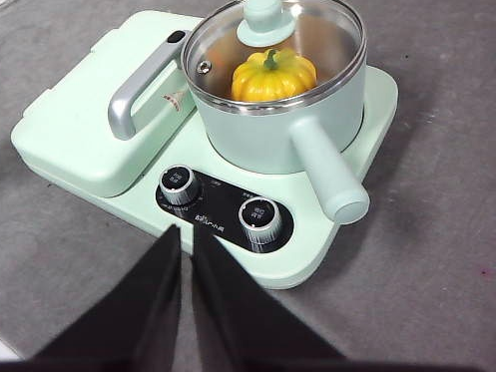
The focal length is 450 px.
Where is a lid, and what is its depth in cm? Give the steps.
Location: (308, 22)
Opposite edges: (187, 73), (364, 27)
Apparent span = √((364 - 187)² + (73 - 27)²) = 183 px
True span ≈ 15.5 cm
Distance = focal length × true span / apparent span = 450 × 15.5 / 183 = 38.1 cm
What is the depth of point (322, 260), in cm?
39.7
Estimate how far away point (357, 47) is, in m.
0.370
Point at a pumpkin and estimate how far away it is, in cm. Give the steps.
Location: (272, 75)
Opposite edges: (232, 77), (316, 72)
Apparent span = √((316 - 232)² + (77 - 72)²) = 84 px
True span ≈ 7.9 cm
Distance = focal length × true span / apparent span = 450 × 7.9 / 84 = 42.3 cm
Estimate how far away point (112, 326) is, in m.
0.074
